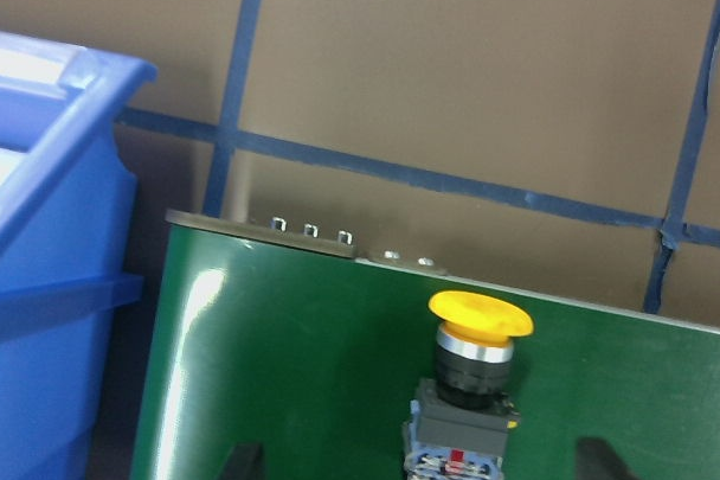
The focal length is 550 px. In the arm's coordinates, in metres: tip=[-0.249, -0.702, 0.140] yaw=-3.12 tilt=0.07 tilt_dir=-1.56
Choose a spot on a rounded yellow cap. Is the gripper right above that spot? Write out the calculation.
Rounded yellow cap: pixel (481, 319)
Where the gripper would land: (401, 386)
Gap right in the picture ≈ 0.031 m
Gap up in the picture ≈ 0.031 m
Picture right, in the arm's axes = (cos(yaw), sin(yaw)) = (cos(-3.12), sin(-3.12)) = (-1.000, -0.022)
Picture up, in the arm's axes = (-sin(yaw), cos(yaw)) = (0.022, -1.000)
Move = gap right · picture right + gap up · picture up = 0.031 · (-1.000, -0.022) + 0.031 · (0.022, -1.000) = (-0.030, -0.032) m
Target = tip + move = (-0.249, -0.702) + (-0.030, -0.032) = (-0.279, -0.734) m
Length of the move = √((-0.030)² + (-0.032)²) = 0.044 m
Lined up (within 0.02 m)? 0.044 ≥ 0.02, so no
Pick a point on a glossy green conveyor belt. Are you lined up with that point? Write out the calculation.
Glossy green conveyor belt: pixel (294, 351)
Where the gripper would land: (401, 386)
Gap right in the picture ≈ -0.047 m
Gap up in the picture ≈ 0.016 m
Picture right, in the arm's axes = (cos(yaw), sin(yaw)) = (cos(-3.12), sin(-3.12)) = (-1.000, -0.022)
Picture up, in the arm's axes = (-sin(yaw), cos(yaw)) = (0.022, -1.000)
Move = gap right · picture right + gap up · picture up = -0.047 · (-1.000, -0.022) + 0.016 · (0.022, -1.000) = (0.047, -0.015) m
Target = tip + move = (-0.249, -0.702) + (0.047, -0.015) = (-0.202, -0.717) m
Length of the move = √(0.047² + (-0.015)²) = 0.049 m
Lined up (within 0.02 m)? 0.049 ≥ 0.02, so no
